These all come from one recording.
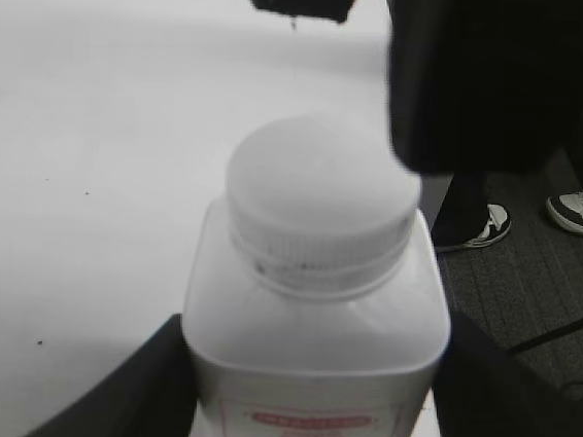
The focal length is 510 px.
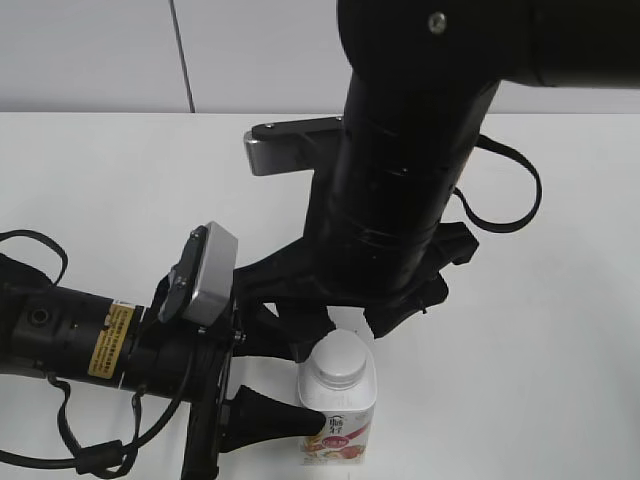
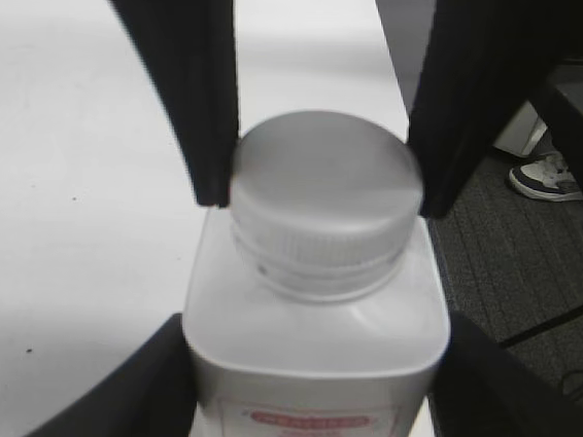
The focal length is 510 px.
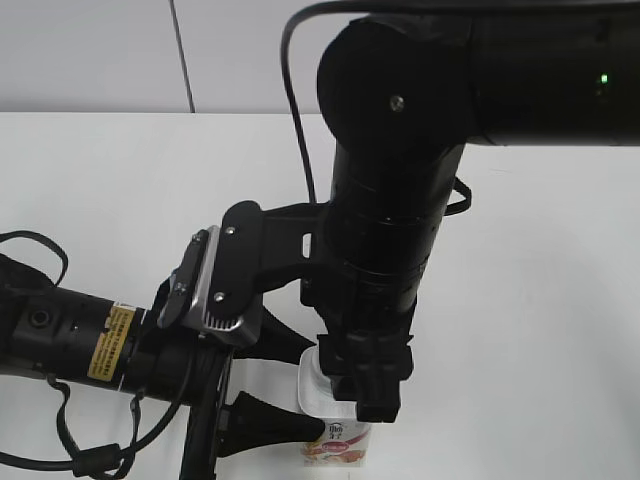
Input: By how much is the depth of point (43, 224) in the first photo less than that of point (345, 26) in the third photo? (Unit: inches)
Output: 6 inches.
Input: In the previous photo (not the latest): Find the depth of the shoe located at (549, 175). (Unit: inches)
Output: 50 inches.
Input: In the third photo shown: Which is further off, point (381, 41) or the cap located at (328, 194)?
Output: Point (381, 41).
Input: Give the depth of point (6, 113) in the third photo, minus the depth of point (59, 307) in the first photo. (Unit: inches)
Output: 3 inches.
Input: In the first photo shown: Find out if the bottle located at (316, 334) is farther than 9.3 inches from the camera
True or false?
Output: False.
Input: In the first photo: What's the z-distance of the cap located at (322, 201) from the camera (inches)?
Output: 4 inches.
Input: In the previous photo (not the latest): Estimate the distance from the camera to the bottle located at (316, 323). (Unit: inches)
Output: 4 inches.
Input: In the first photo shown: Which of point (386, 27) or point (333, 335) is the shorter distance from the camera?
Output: Point (333, 335).
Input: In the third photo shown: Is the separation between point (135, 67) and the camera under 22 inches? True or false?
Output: True.
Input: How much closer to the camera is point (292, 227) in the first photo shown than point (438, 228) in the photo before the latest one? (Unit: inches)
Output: 42 inches.
